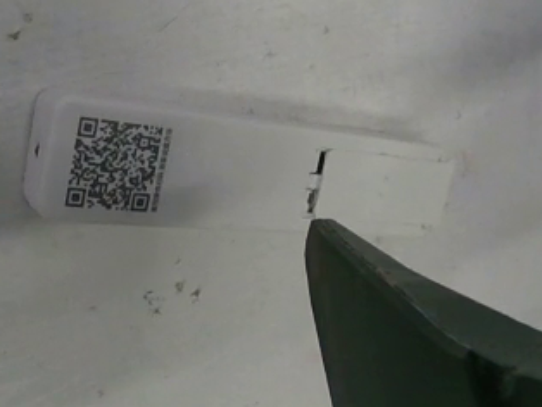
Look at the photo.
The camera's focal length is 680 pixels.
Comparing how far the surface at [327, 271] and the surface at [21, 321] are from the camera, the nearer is the surface at [327, 271].
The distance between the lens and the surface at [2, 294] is 197 mm.
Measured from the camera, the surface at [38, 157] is 178 mm away.
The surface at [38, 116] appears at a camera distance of 181 mm.
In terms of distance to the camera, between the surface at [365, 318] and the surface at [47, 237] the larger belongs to the surface at [47, 237].
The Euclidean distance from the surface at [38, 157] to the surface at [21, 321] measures 57 mm.
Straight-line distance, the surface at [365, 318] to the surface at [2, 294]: 127 mm.
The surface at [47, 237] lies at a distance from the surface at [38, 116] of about 40 mm.
